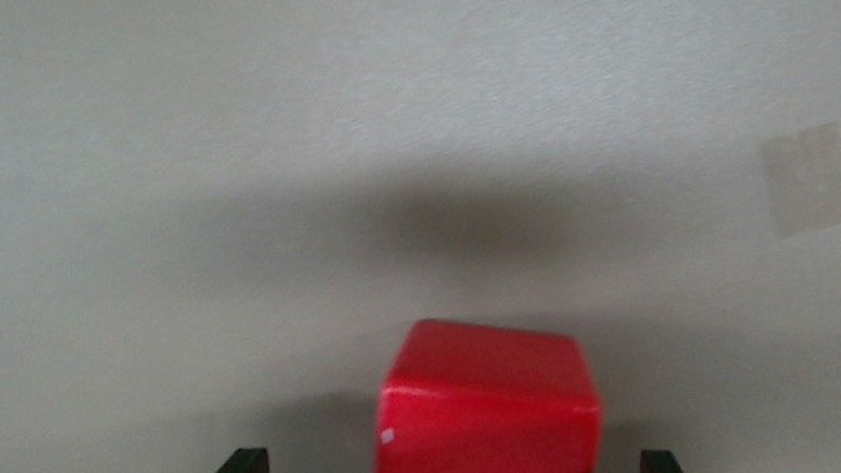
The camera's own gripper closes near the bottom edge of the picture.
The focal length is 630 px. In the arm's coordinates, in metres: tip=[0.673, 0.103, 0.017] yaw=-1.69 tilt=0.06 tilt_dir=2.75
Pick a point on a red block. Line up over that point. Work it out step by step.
Red block: at (483, 455)
Spot straight below the gripper: (456, 464)
Gap right in the picture ≈ 0.008 m
Gap up in the picture ≈ 0.013 m
Picture right, in the arm's axes = (cos(yaw), sin(yaw)) = (cos(-1.69), sin(-1.69)) = (-0.119, -0.993)
Picture up, in the arm's axes = (-sin(yaw), cos(yaw)) = (0.993, -0.119)
Move = gap right · picture right + gap up · picture up = 0.008 · (-0.119, -0.993) + 0.013 · (0.993, -0.119) = (0.012, -0.009) m
Goal = tip + move = (0.673, 0.103) + (0.012, -0.009) = (0.685, 0.094) m
Distance to move = √(0.012² + (-0.009)²) = 0.015 m
Already lined up (within 0.02 m)? 0.015 < 0.02, so yes
